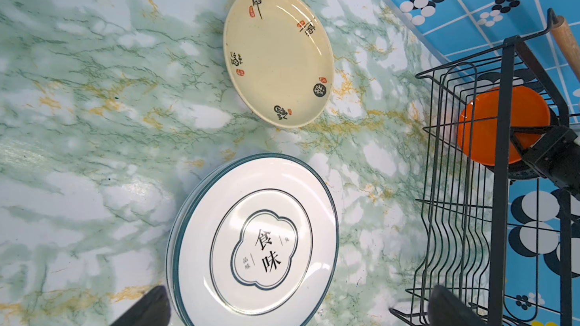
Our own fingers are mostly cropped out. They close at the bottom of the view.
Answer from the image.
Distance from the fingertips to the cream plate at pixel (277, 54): 28 centimetres.
